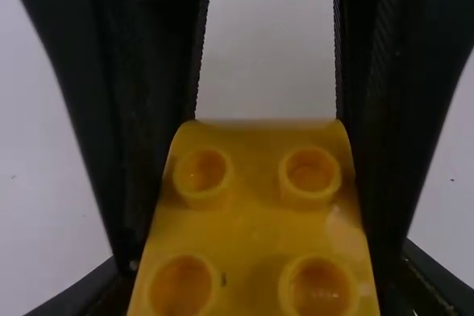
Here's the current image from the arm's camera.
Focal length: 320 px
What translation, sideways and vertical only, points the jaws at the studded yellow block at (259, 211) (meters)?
Left 0.00 m, then up 0.04 m
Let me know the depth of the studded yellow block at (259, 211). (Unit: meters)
0.05 m
